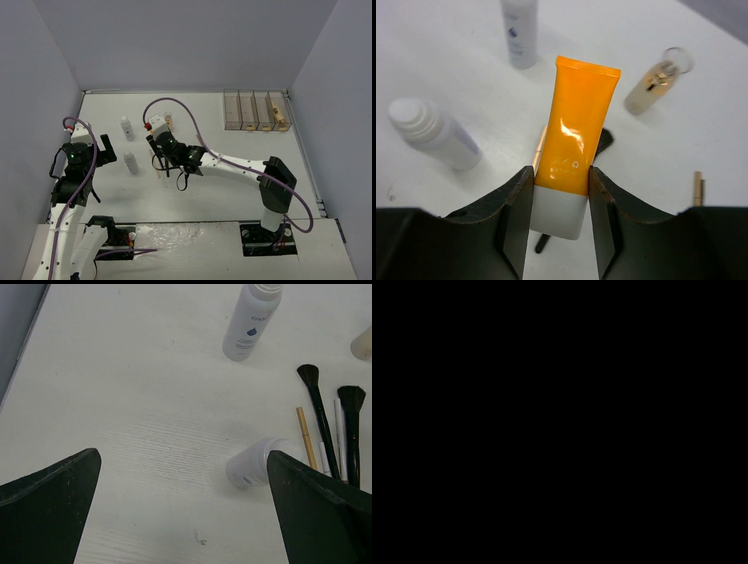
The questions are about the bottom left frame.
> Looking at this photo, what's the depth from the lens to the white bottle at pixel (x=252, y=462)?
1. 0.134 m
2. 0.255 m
2
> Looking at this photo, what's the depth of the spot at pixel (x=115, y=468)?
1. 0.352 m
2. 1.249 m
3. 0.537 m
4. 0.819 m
1
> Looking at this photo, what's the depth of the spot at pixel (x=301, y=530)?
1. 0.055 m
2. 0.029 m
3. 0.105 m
3
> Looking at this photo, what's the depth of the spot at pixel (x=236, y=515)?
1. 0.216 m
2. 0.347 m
2
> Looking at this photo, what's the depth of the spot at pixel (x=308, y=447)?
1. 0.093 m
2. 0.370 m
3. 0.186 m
2
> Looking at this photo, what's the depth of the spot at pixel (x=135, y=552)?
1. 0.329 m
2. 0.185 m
1
